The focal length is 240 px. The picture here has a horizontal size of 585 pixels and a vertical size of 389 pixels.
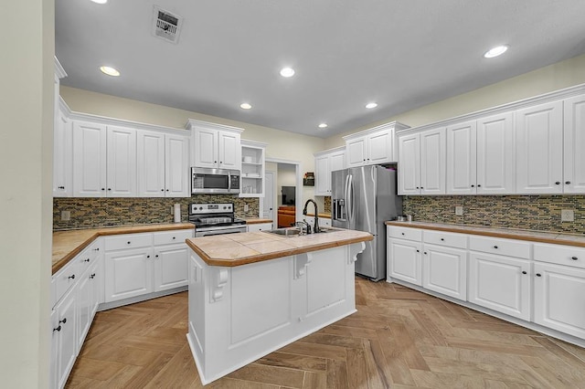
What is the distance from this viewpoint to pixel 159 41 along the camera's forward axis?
7.38 ft

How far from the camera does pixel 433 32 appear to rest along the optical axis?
2.13 meters

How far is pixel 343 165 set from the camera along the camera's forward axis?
16.1ft

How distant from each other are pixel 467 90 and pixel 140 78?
433cm

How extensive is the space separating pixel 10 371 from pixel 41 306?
15 cm

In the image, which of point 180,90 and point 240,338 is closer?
point 240,338

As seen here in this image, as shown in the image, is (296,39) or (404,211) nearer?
(296,39)

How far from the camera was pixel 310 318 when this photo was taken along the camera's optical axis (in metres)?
2.32

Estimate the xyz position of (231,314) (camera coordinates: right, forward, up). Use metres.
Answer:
(-0.47, 1.85, -0.94)

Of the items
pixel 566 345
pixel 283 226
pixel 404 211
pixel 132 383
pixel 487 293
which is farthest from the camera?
pixel 283 226

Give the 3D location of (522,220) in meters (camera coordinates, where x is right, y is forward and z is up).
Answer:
(2.80, 2.89, -0.32)

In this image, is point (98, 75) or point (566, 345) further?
point (98, 75)

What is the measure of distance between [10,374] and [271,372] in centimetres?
163

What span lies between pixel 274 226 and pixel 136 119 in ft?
10.3

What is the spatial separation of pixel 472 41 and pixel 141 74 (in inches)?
140

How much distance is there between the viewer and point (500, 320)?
2.58m

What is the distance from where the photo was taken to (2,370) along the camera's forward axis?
1.91 ft

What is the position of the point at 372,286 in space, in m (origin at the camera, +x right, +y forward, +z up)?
(1.20, 3.58, -1.38)

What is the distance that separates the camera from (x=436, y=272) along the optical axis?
3123 millimetres

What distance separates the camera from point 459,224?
342cm

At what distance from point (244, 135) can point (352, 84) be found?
2.36 meters

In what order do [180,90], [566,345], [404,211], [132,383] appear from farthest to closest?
[404,211]
[180,90]
[566,345]
[132,383]

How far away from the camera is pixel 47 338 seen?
2.29 feet
